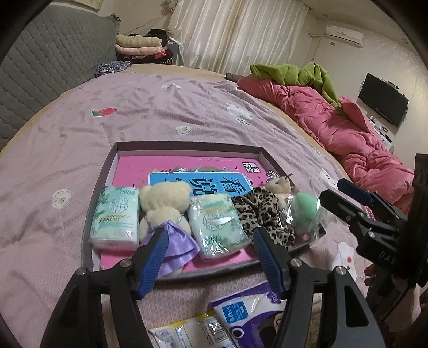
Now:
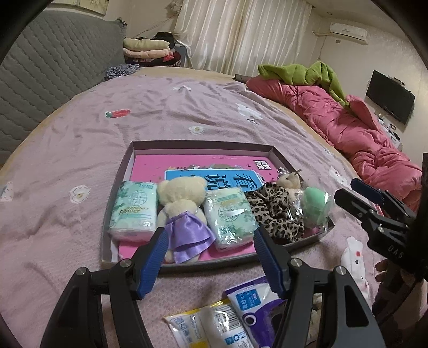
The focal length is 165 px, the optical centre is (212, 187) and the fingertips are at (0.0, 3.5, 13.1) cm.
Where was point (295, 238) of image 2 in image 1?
[285, 247]
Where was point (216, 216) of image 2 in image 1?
[200, 225]
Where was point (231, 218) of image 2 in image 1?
[217, 227]
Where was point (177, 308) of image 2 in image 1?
[162, 320]
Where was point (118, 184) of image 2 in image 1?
[99, 188]
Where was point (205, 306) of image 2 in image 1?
[191, 318]
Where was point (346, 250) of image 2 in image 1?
[338, 256]
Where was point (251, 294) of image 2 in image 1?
[238, 306]
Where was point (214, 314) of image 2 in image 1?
[200, 326]
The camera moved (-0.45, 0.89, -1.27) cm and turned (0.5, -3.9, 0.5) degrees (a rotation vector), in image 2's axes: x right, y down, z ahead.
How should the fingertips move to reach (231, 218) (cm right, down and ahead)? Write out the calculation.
Match in image 1: (217, 227)
Lens distortion: small
Without the rotation = (217, 227) rotated by (-0.5, 3.9, -0.5) degrees = (229, 229)
Disparity in y = 229 - 218 = 11 px
Pixels from centre = 229 - 187 = 42 px
Depth = (focal length × move down - pixels from centre × move ahead) / disparity = (165 × 0.89 - 42 × (-1.27)) / 11 = (146.85 - (-53.34)) / 11 = 200.19 / 11 = 18.2 cm
Right of the camera = (x - centre x) × depth / focal length = (231 - 212) × 18.2 / 165 = 2.1 cm
Down from the camera = (y - centre y) × depth / focal length = (218 - 187) × 18.2 / 165 = 3.4 cm
From the fingertips = (right, down, depth) - fingertips = (2.1, 3.4, 18.2) - (0.0, 3.5, 13.1) = (2.1, -0.1, 5.1) cm
Between the fingers? no
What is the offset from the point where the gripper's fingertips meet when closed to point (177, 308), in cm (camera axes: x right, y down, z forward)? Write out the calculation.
Match in image 1: (162, 320)
Lens distortion: too large to triangulate
Depth by eye ≈ 12.8 cm
Right of the camera ≈ -3.4 cm
Down from the camera ≈ 11.9 cm
From the fingertips = (right, down, depth) - fingertips = (-3.4, 11.9, 12.8) - (0.0, 3.5, 13.1) = (-3.4, 8.4, -0.3) cm
Between the fingers? no
